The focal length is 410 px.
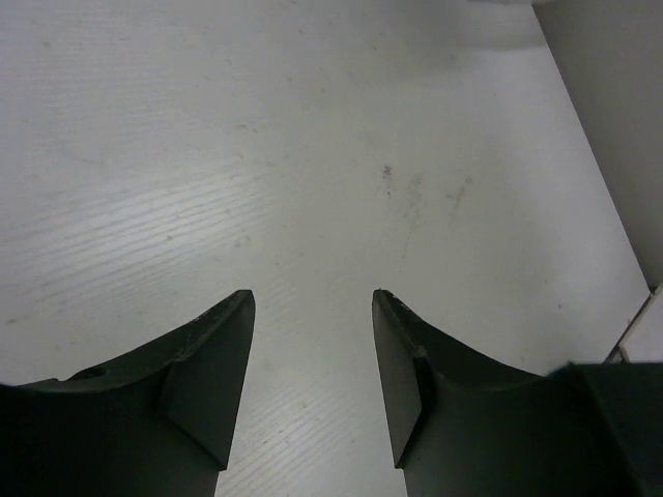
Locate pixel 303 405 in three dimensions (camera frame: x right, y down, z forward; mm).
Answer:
(-12, 87, 232)

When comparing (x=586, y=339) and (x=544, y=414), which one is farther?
(x=586, y=339)

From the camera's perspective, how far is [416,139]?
33.5 cm

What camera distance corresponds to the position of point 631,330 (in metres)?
0.47

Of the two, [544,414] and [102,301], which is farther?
[102,301]

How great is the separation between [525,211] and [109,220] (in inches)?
14.76

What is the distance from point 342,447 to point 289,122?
0.21 metres

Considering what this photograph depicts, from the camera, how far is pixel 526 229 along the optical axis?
0.40 m

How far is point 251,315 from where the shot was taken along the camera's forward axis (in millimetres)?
156

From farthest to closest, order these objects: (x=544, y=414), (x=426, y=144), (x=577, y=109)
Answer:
(x=577, y=109) > (x=426, y=144) > (x=544, y=414)

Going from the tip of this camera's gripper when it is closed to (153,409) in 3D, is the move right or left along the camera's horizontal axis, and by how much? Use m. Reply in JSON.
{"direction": "left", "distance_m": 0.024}

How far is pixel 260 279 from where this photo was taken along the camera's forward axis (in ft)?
0.76

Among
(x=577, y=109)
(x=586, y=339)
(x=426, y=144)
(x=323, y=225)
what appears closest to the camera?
(x=323, y=225)

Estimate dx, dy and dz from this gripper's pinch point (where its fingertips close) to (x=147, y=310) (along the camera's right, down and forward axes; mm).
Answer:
(-81, 11, 47)

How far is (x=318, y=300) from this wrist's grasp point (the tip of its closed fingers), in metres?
0.10

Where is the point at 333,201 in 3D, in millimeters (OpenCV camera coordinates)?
(6, -36, 273)

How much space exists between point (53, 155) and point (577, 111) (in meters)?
0.63

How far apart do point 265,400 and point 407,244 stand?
153 millimetres

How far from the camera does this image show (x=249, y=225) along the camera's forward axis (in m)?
0.24

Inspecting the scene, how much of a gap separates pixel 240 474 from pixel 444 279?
202 mm

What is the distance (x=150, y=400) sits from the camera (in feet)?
0.22

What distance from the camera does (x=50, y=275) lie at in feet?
0.58

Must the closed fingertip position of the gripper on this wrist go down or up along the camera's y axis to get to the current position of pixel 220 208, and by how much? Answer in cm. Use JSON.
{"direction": "up", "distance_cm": 4.2}

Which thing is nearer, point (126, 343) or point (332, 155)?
point (126, 343)

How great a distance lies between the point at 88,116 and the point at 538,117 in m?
0.46

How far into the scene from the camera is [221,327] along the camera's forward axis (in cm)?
11.1

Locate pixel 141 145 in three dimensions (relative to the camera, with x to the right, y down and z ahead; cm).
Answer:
(-9.6, -5.7, 21.1)
